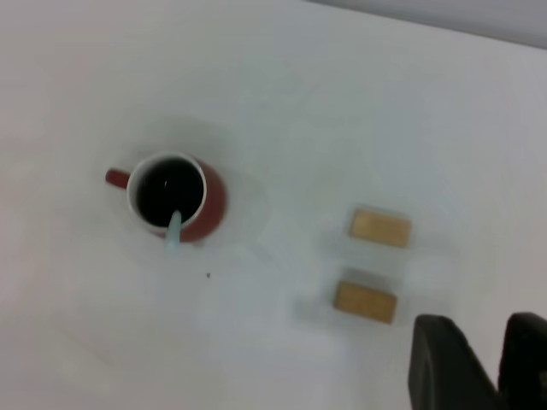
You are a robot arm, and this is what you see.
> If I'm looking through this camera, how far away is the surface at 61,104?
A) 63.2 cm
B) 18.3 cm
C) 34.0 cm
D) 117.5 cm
A
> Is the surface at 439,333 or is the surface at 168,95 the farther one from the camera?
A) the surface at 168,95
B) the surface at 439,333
A
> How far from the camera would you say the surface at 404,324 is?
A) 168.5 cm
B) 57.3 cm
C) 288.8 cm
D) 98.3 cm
B
